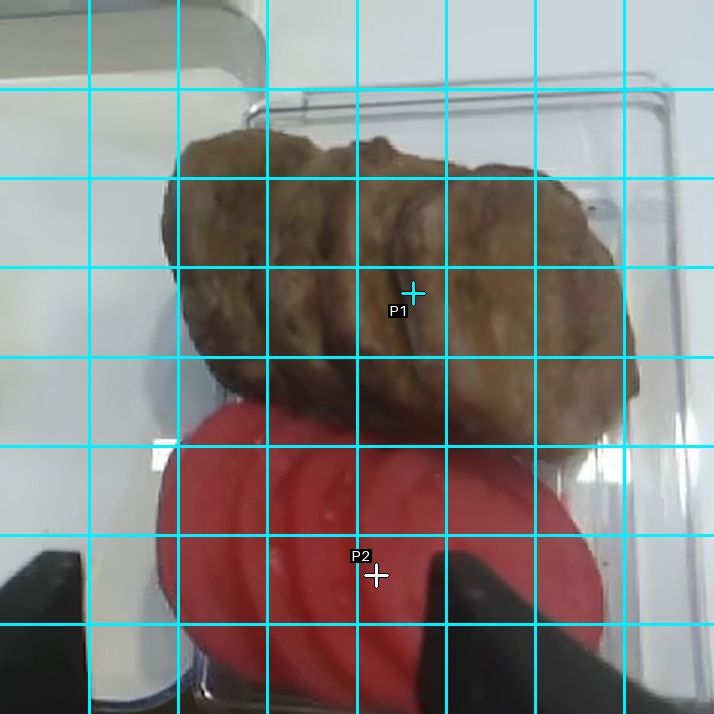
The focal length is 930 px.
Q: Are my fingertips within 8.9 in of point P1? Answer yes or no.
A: yes
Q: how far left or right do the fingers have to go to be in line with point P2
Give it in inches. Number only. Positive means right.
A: 1.3
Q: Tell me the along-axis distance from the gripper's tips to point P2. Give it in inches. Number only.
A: 4.5
